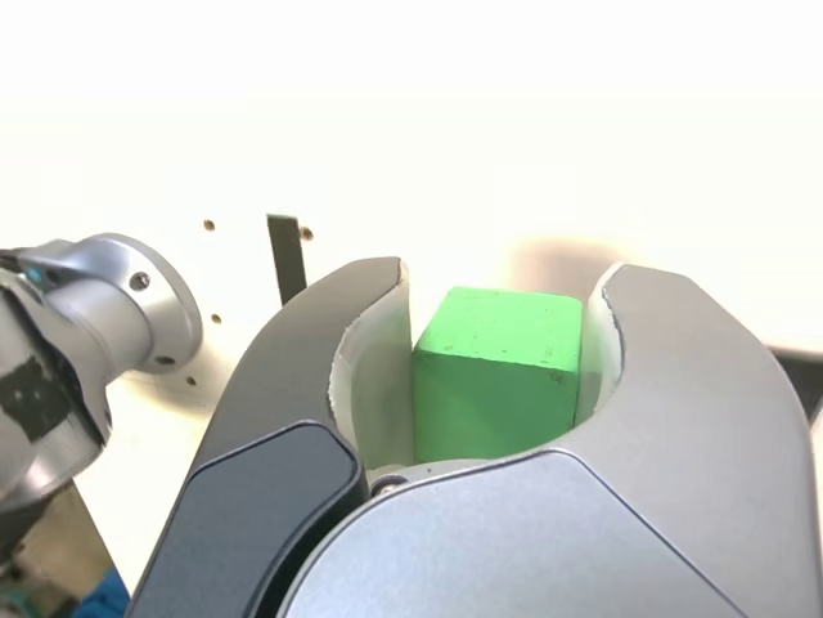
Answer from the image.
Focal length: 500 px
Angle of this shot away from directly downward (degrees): 34 deg
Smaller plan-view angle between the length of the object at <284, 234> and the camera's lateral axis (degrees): 88 deg
